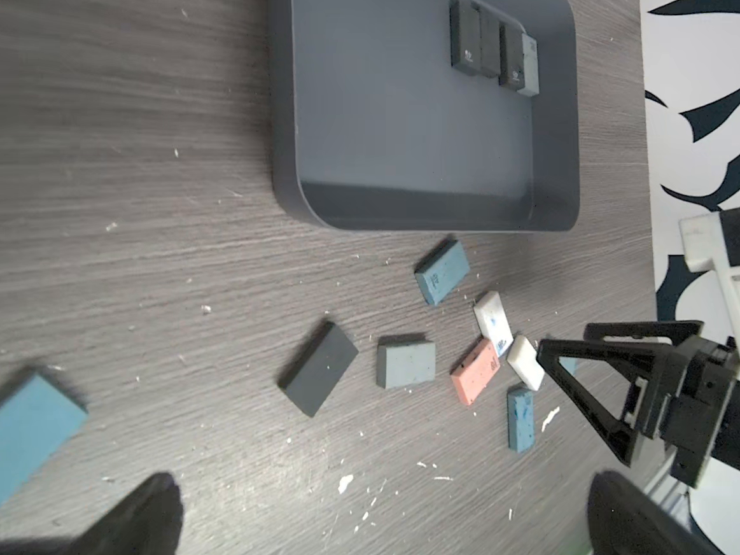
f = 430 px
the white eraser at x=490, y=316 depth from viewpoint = 13.4 inches
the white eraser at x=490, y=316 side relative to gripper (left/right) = Right
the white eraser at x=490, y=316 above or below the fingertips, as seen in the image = Above
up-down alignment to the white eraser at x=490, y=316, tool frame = Down by 4.1 inches
